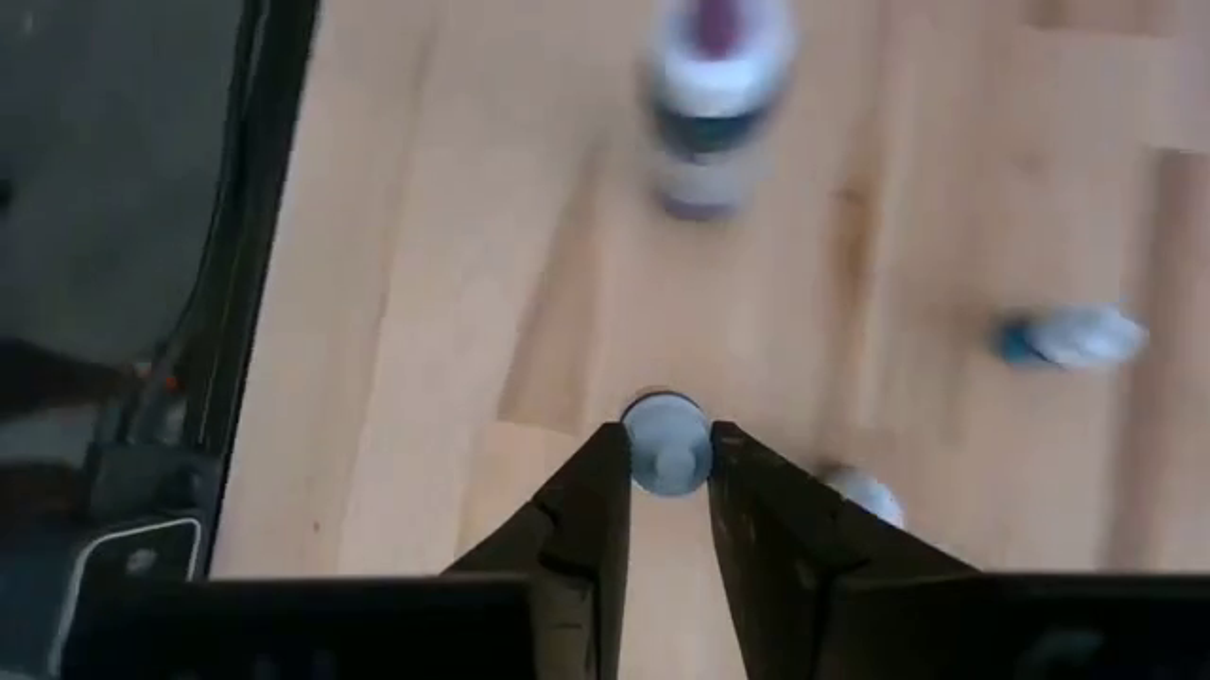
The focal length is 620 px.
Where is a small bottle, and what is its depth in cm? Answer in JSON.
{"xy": [725, 38], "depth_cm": 13.5}
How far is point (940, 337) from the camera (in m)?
0.219
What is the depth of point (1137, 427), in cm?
21.1
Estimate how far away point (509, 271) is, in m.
0.236
